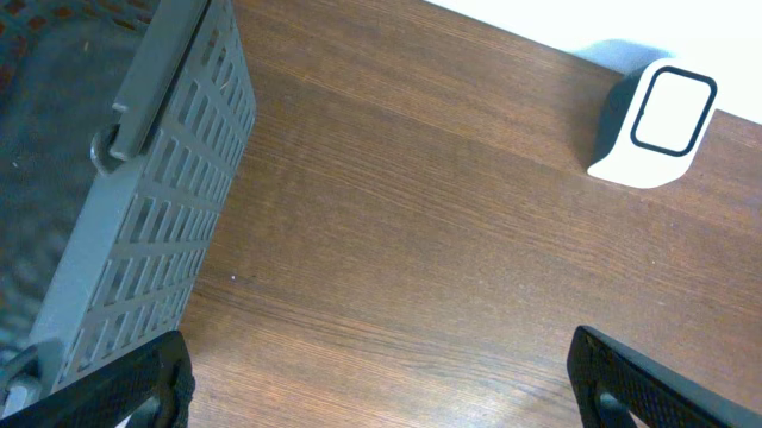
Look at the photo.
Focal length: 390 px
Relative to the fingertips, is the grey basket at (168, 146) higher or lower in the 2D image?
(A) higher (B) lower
A
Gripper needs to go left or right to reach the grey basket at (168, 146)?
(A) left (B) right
A
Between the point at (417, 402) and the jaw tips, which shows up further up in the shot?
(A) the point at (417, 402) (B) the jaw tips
B
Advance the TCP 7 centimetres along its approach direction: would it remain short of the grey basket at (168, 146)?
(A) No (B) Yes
B
